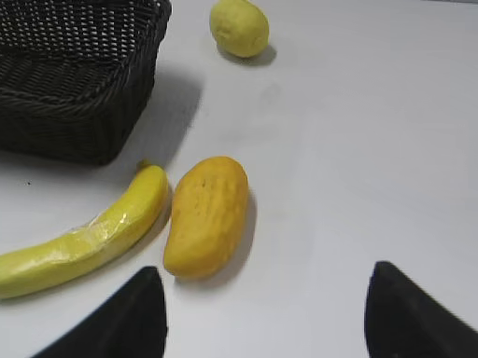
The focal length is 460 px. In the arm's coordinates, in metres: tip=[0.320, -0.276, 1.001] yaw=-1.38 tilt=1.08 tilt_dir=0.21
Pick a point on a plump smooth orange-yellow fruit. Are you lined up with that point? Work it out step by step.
Plump smooth orange-yellow fruit: pixel (205, 216)
Going straight down, the gripper lands: below the picture
Error right in the picture ≈ -0.052 m
Error up in the picture ≈ 0.155 m
Picture right, in the arm's axes = (cos(yaw), sin(yaw)) = (cos(-1.38), sin(-1.38)) = (0.190, -0.982)
Picture up, in the arm's axes = (-sin(yaw), cos(yaw)) = (0.982, 0.190)
Move = error right · picture right + error up · picture up = -0.052 · (0.190, -0.982) + 0.155 · (0.982, 0.190) = (0.142, 0.081) m
Target = tip + move = (0.320, -0.276) + (0.142, 0.081) = (0.462, -0.195) m
Length of the move = √(0.142² + 0.081²) = 0.163 m
Lined up (within 0.02 m)? 0.163 ≥ 0.02, so no
